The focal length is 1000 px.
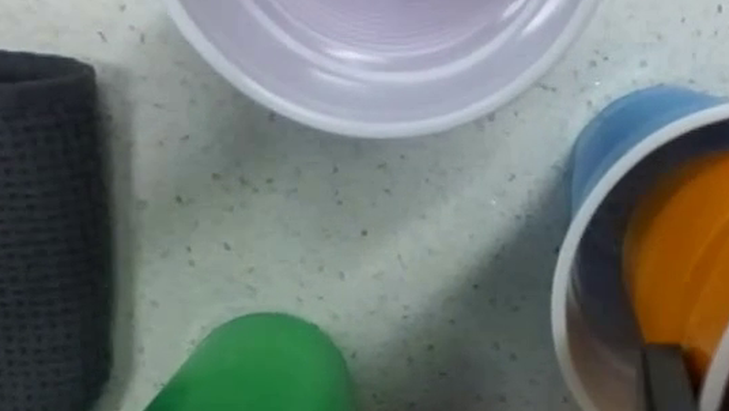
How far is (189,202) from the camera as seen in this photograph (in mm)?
338

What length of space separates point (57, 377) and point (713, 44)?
0.751ft

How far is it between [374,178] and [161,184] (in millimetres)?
69

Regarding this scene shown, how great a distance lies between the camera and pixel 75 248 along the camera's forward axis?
312mm

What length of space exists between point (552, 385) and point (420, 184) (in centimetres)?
8.9

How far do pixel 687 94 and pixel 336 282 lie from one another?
13.1 centimetres

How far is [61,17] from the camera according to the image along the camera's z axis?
0.322 metres

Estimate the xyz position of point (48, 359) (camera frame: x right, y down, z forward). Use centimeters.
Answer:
(-9.5, 4.8, 31.7)

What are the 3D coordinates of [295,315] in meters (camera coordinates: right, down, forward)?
(-0.023, 0.038, 0.348)

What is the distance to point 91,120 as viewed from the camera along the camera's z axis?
30.7 cm

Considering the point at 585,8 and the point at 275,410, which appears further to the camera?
the point at 275,410

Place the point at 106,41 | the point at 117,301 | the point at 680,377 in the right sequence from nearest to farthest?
1. the point at 680,377
2. the point at 106,41
3. the point at 117,301

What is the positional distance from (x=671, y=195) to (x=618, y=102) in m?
0.087

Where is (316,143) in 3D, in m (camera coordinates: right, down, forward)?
(-0.015, -0.019, 0.329)

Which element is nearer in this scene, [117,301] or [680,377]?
[680,377]

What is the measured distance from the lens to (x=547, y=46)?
21.1 cm

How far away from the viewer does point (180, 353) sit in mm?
354

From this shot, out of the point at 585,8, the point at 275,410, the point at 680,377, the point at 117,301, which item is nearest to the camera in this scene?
the point at 680,377

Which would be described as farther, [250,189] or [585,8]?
[250,189]

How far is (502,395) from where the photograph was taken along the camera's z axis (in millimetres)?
352

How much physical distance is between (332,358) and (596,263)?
4.17 inches

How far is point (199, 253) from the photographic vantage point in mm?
343

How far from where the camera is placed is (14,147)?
0.299 meters
